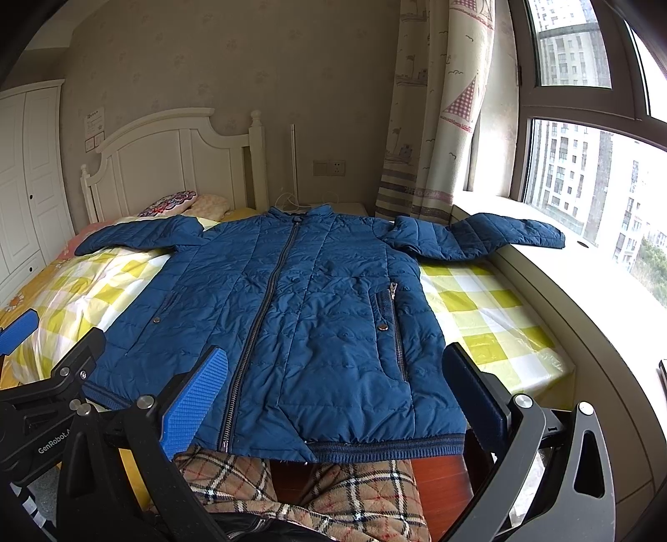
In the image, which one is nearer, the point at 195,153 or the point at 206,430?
the point at 206,430

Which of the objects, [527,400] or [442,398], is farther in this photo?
[442,398]

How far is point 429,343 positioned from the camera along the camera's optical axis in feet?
0.959

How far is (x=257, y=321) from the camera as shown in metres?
0.333

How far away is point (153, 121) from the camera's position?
1.046 meters

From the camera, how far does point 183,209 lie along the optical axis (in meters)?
1.101

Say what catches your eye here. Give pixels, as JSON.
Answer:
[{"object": "pale window ledge", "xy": [584, 284]}]

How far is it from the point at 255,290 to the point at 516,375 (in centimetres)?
41.2

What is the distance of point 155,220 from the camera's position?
60.1 cm

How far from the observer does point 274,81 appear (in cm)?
106.6

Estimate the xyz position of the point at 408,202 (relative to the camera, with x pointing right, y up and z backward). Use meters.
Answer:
(0.322, 0.323, -1.082)

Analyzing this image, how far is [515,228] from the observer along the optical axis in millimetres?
482

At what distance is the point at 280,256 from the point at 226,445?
381 millimetres

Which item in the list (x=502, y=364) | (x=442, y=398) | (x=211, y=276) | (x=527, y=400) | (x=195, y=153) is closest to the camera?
(x=527, y=400)

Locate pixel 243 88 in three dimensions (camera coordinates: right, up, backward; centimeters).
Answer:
(-50.9, 102.4, -107.1)

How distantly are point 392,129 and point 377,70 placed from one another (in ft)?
1.437

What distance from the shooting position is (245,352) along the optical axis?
0.282 metres

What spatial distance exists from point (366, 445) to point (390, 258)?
1.134 ft
